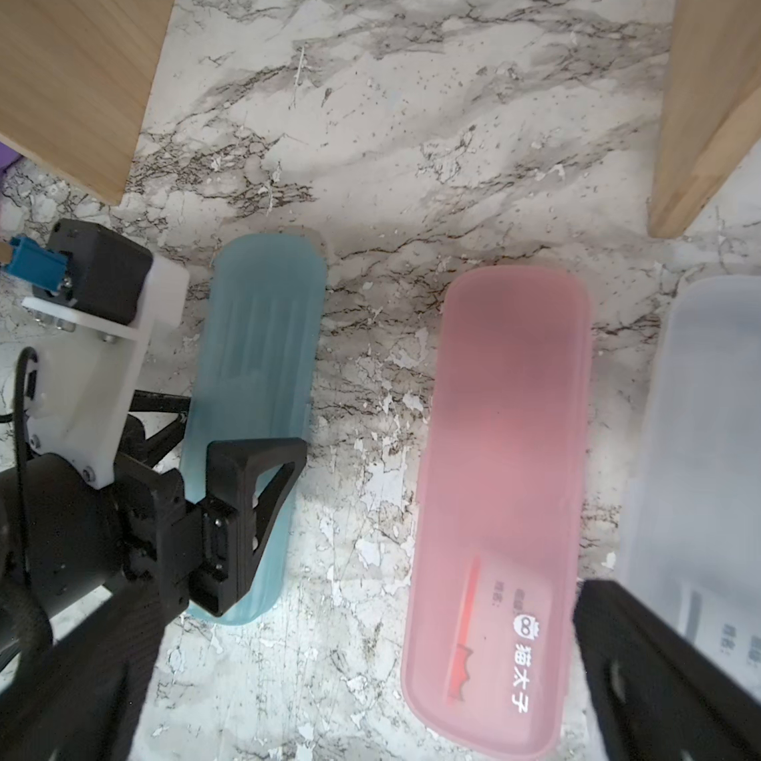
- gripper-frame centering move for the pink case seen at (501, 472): right by 7.1 centimeters / down by 5.9 centimeters
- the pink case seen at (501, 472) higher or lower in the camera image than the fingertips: higher
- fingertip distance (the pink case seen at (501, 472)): 14.7 centimeters
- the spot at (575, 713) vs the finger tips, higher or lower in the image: lower
